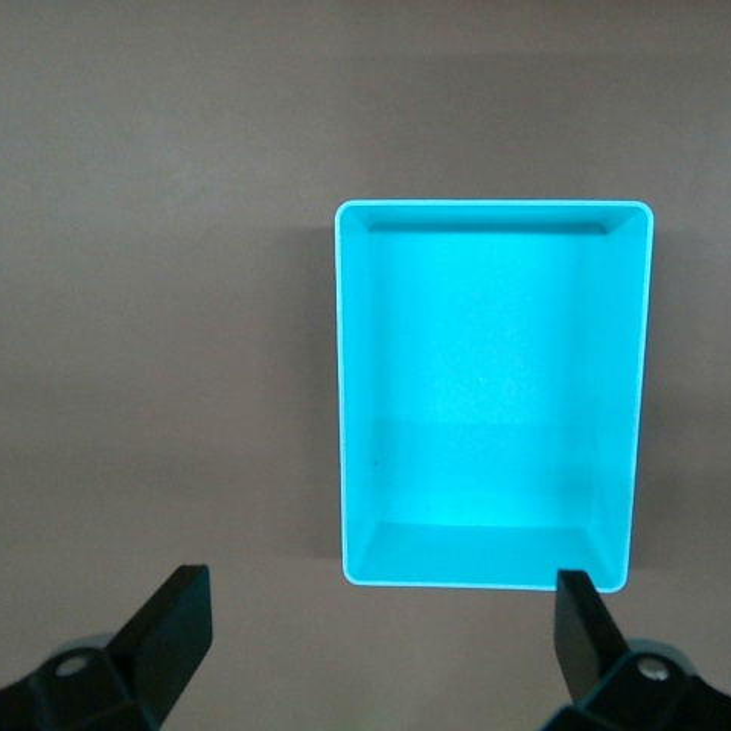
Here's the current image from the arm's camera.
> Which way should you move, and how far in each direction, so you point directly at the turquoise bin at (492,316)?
Right: 3.0 in; up: 2.5 in
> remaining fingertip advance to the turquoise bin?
15.8 in
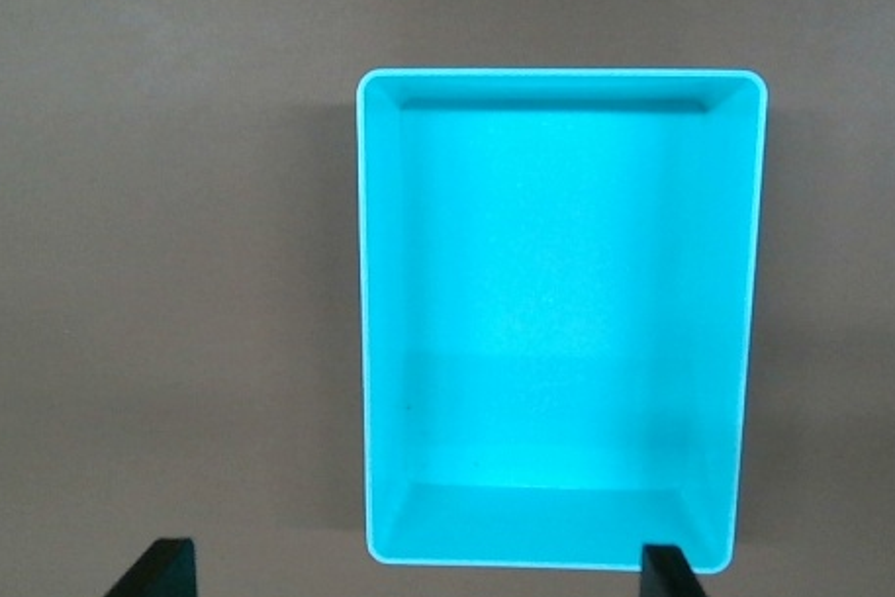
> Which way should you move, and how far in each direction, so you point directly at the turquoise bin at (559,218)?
Right: 3.0 in; up: 2.5 in
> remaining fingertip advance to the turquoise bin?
15.8 in
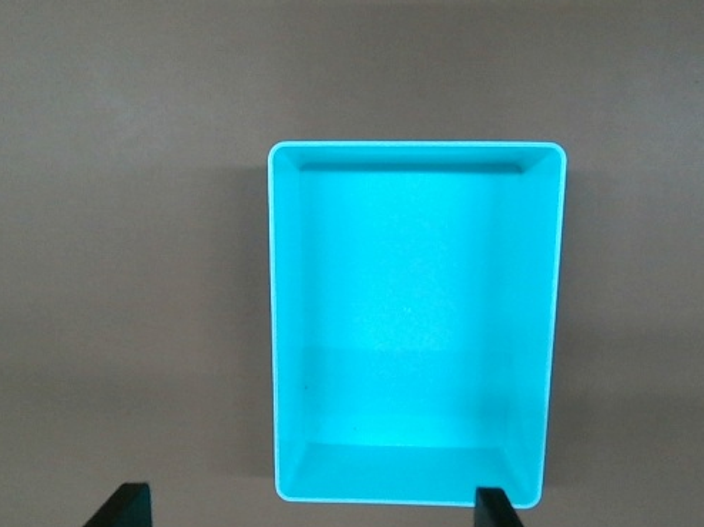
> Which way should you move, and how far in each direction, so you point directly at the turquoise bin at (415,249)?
Right: 3.0 in; up: 2.5 in
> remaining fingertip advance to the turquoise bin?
15.8 in
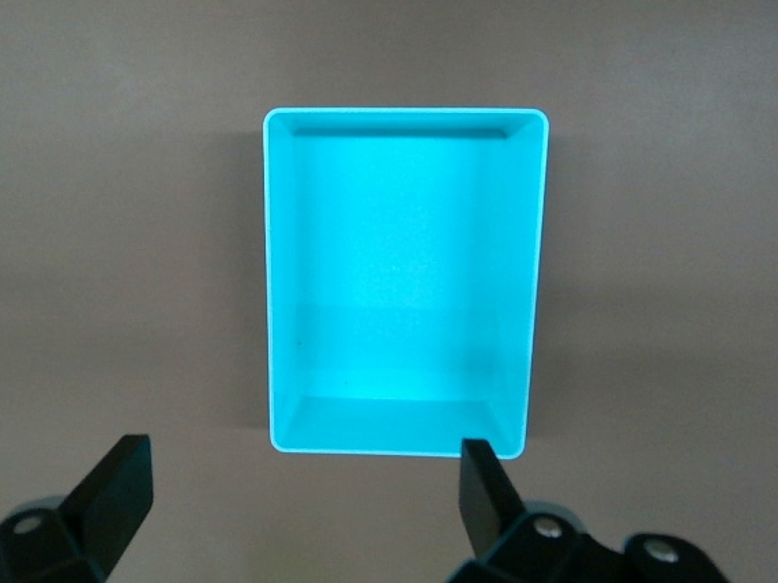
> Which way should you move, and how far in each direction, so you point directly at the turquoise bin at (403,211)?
Right: 3.0 in; up: 2.5 in
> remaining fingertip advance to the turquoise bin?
15.8 in
